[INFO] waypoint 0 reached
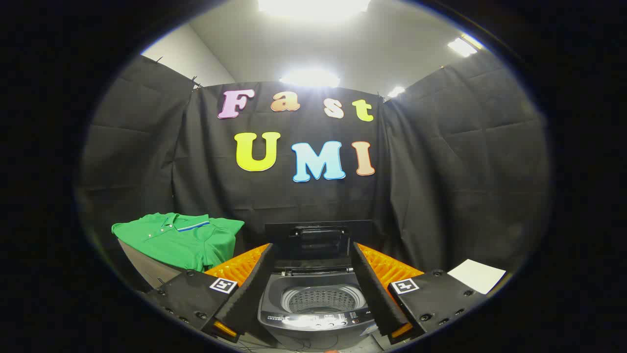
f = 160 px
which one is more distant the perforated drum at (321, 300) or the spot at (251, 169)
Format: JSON {"answer": "spot at (251, 169)"}
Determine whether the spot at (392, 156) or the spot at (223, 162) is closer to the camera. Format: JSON {"answer": "spot at (223, 162)"}
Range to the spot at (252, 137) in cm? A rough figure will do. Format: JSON {"answer_cm": 105}
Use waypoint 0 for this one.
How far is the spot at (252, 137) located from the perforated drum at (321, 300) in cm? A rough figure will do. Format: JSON {"answer_cm": 118}
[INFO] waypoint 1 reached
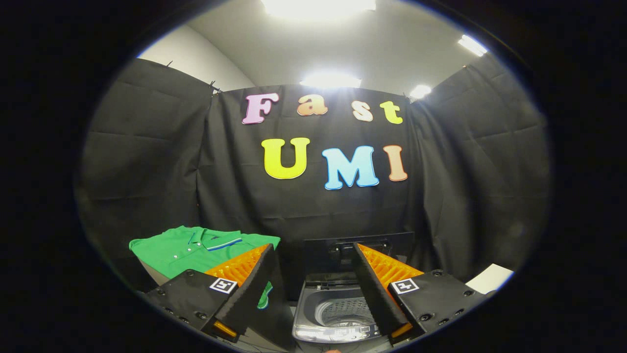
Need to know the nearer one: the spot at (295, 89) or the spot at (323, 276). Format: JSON {"answer": "spot at (323, 276)"}
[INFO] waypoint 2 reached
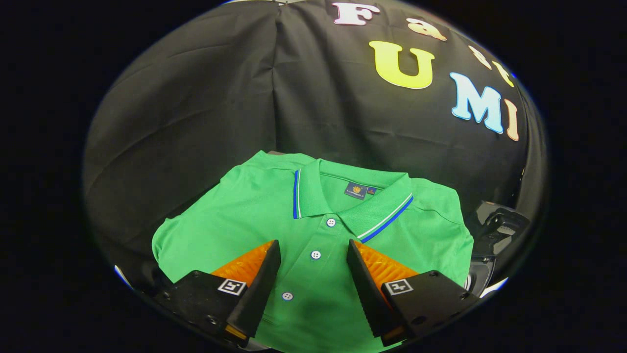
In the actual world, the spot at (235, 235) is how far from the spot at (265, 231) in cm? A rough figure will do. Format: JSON {"answer_cm": 3}
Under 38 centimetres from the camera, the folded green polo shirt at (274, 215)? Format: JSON {"answer": true}
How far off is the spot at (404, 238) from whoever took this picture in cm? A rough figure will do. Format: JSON {"answer_cm": 14}
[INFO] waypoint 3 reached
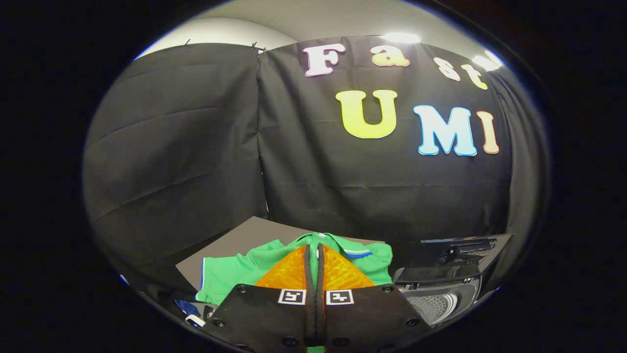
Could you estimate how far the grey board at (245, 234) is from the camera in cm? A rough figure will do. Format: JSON {"answer_cm": 35}
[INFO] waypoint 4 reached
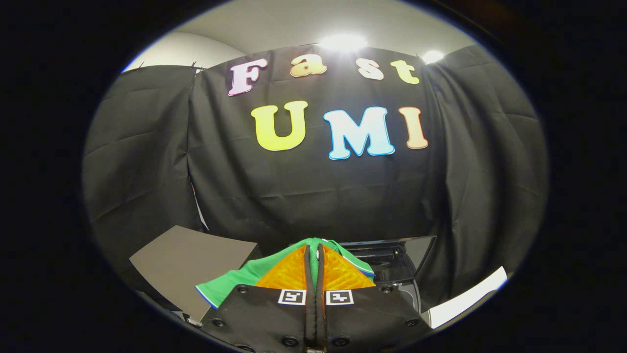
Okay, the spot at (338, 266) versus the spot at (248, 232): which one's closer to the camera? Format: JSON {"answer": "spot at (338, 266)"}
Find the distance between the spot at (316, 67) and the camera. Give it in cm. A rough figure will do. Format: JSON {"answer_cm": 76}
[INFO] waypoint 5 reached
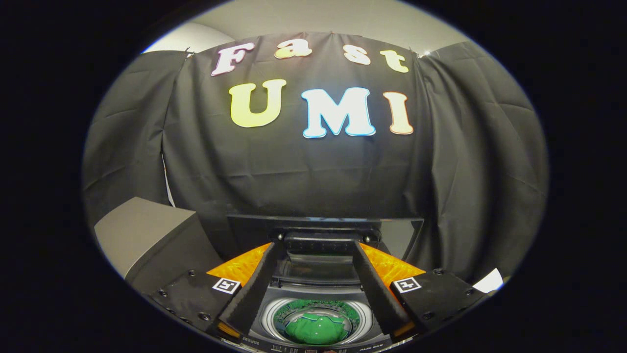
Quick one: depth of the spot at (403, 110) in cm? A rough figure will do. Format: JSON {"answer_cm": 73}
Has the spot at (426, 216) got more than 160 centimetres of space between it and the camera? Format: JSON {"answer": false}
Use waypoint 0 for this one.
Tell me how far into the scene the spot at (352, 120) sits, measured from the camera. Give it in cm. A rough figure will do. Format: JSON {"answer_cm": 121}
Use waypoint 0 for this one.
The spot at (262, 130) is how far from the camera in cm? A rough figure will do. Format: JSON {"answer_cm": 108}
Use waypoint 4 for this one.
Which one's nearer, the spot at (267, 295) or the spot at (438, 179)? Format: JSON {"answer": "spot at (267, 295)"}
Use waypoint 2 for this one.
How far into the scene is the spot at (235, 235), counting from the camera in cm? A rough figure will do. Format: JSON {"answer_cm": 14}
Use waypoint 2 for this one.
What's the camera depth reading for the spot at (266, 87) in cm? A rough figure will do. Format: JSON {"answer_cm": 59}
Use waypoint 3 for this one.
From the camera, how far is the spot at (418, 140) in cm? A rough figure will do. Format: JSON {"answer_cm": 69}
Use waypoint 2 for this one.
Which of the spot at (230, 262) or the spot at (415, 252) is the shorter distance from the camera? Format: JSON {"answer": "spot at (230, 262)"}
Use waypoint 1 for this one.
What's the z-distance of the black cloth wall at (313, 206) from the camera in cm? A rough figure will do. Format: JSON {"answer_cm": 102}
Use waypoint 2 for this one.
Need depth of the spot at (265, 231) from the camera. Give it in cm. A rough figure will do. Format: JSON {"answer_cm": 15}
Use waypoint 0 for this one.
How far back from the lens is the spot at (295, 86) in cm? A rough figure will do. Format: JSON {"answer_cm": 118}
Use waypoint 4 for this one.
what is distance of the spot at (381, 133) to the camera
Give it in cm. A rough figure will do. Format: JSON {"answer_cm": 80}
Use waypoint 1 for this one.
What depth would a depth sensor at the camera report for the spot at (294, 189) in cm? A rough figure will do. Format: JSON {"answer_cm": 104}
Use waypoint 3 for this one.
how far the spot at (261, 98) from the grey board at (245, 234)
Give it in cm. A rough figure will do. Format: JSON {"answer_cm": 86}
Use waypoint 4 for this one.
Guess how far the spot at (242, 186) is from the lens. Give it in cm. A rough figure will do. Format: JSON {"answer_cm": 90}
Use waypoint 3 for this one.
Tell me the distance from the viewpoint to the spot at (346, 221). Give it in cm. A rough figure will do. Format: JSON {"answer_cm": 95}
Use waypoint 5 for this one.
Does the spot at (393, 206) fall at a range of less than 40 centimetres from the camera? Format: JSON {"answer": false}
